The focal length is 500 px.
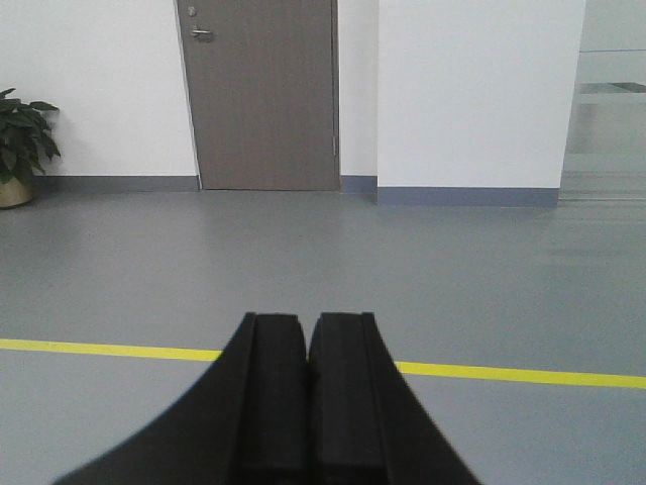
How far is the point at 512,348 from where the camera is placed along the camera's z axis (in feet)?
5.197

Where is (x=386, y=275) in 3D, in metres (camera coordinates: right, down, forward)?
(0.311, 0.231, 2.066)

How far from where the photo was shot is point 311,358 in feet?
0.372

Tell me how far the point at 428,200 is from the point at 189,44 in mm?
1652

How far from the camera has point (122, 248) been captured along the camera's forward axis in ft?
8.126

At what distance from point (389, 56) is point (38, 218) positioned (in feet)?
7.141

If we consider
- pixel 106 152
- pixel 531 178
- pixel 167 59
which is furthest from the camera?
pixel 106 152

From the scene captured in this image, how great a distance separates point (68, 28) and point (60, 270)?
5.164 feet

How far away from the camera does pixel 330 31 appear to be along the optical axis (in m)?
2.800

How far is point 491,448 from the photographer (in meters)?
1.219

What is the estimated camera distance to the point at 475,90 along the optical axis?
256.9 centimetres

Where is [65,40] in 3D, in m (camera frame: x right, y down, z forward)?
(-1.473, -1.071, 3.023)

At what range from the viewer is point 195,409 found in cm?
9.4

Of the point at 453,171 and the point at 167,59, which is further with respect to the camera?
the point at 167,59

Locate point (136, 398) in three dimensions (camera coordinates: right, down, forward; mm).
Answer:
(-502, 517, 1451)

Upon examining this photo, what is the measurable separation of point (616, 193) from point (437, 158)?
98.8 centimetres

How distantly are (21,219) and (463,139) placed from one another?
8.322 feet

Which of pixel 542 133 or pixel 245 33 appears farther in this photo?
pixel 245 33

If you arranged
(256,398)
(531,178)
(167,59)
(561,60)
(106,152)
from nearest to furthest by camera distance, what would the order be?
(256,398), (561,60), (531,178), (167,59), (106,152)

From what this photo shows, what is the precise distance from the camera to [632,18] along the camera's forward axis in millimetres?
2439

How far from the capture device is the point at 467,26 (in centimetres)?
247.1

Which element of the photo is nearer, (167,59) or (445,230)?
(445,230)

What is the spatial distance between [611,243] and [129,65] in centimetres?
275.4
